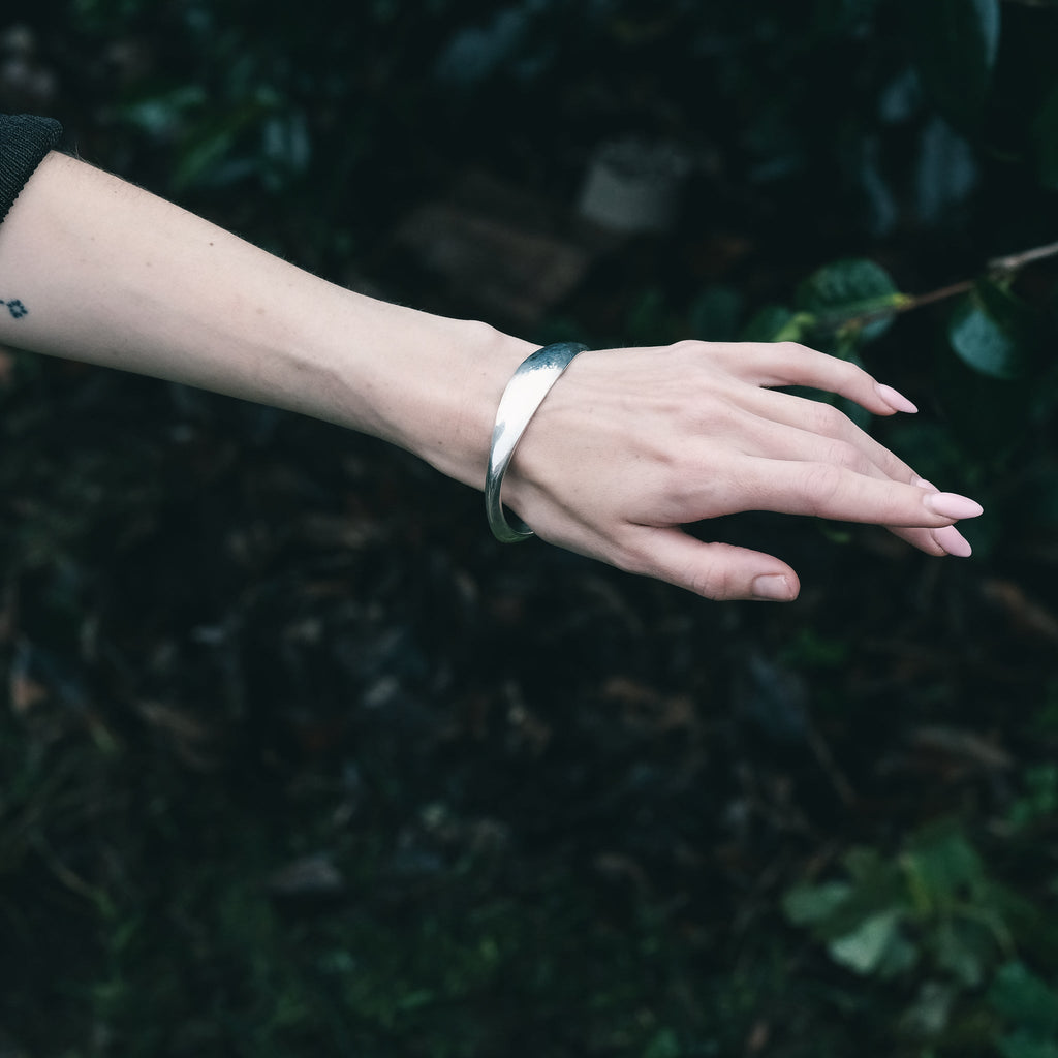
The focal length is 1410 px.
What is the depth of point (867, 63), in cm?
63.8
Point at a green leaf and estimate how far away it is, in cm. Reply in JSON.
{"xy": [849, 297], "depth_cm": 54.9}
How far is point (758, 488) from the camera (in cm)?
46.1
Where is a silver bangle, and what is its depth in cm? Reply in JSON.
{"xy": [515, 427], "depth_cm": 48.6}
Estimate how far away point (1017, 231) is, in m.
0.624
